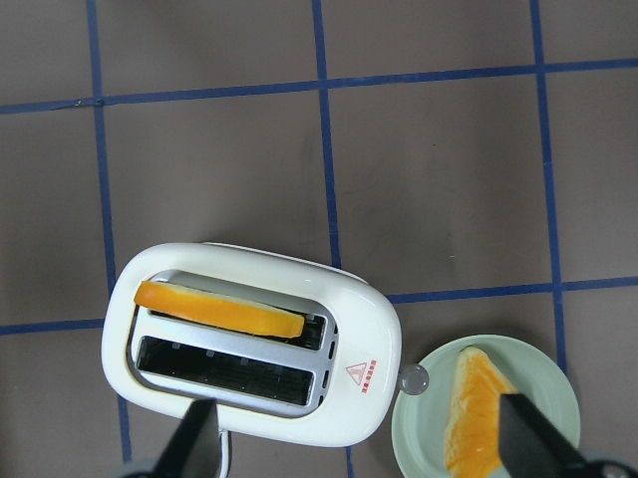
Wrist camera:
Determine the length of the white two-slot toaster.
A: 338 mm B: 142 mm C: 219 mm D: 93 mm
Answer: C: 219 mm
Find the true width of the white two-slot toaster.
A: 95 mm B: 133 mm
Answer: B: 133 mm
At what distance from the camera does the red triangle warning sticker appear?
A: 340 mm B: 234 mm
Answer: A: 340 mm
I need the actual distance from the pale green plate seen at [420, 417] to the red triangle warning sticker seen at [357, 370], not the on-screen one.
A: 88 mm B: 135 mm C: 208 mm
Answer: C: 208 mm
